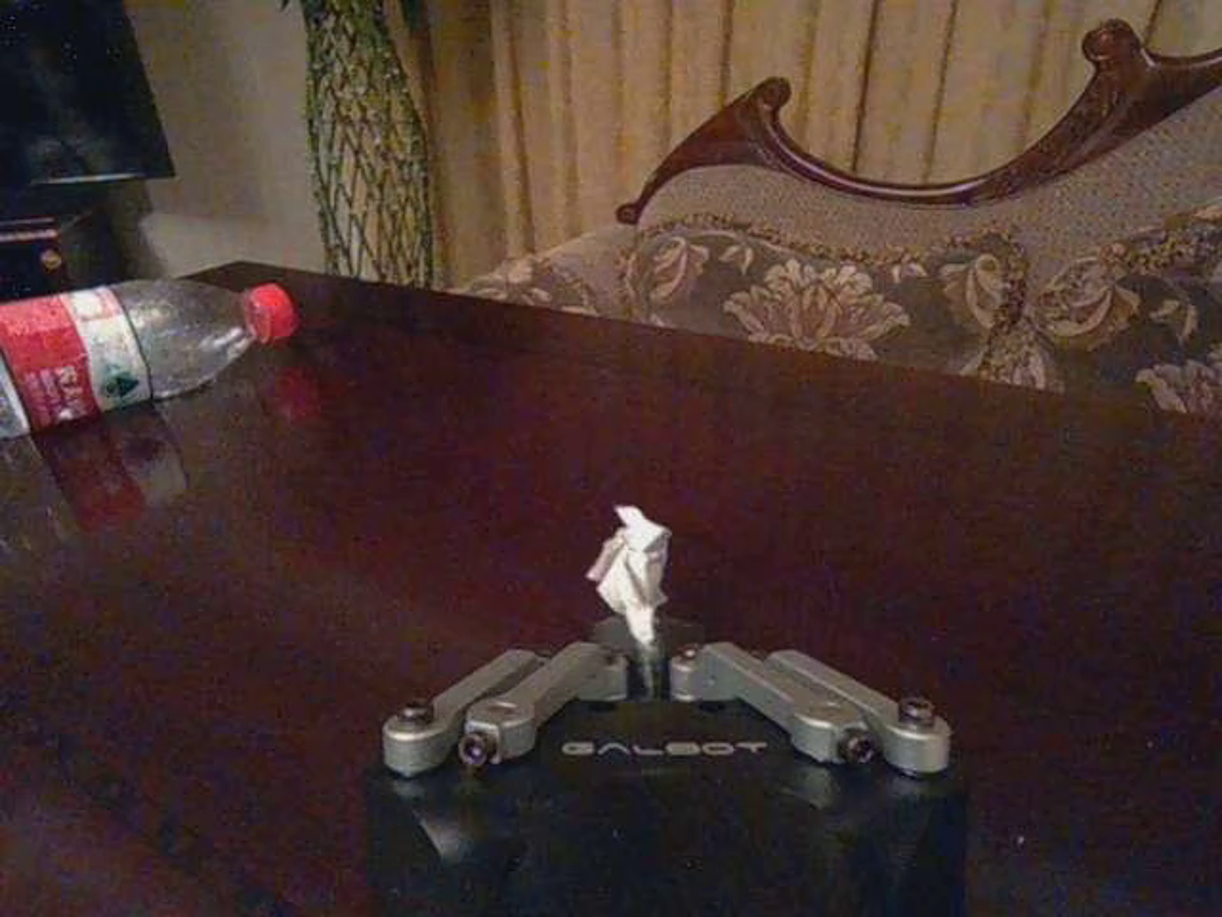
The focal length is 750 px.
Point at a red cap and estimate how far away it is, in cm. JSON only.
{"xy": [270, 306], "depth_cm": 44.9}
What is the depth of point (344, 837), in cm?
18.2
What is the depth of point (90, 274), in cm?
202.8
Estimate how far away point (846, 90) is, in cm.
186.9
